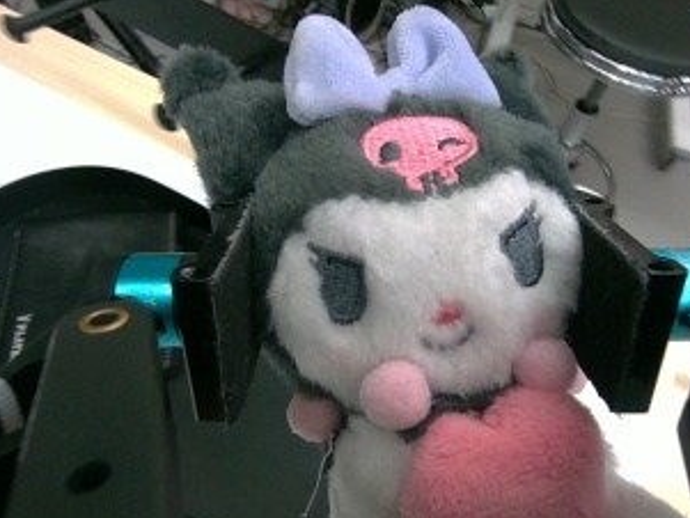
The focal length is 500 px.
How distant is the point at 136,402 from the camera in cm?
5.7

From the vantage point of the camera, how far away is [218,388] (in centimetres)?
8.0

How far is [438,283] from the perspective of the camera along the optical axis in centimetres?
8.3

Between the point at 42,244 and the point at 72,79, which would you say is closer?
the point at 42,244

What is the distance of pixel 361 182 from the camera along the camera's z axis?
0.289 feet

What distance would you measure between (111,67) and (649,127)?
5.071 ft

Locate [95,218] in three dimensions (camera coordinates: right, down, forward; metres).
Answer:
(-0.158, -0.026, 0.322)

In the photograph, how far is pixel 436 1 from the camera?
1.605 metres

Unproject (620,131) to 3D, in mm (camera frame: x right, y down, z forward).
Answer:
(821, -380, 1441)

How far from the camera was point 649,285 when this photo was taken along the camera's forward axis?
0.233ft

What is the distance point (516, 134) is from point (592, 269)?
0.028 metres

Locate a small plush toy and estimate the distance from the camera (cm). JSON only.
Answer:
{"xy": [413, 262], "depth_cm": 8.3}

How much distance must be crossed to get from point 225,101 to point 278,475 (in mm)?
221

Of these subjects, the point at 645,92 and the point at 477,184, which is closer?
the point at 477,184

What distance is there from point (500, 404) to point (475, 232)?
0.029m

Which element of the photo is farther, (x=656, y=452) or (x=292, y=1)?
(x=292, y=1)

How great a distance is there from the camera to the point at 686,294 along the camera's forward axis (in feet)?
0.258

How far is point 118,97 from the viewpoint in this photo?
1.382 ft
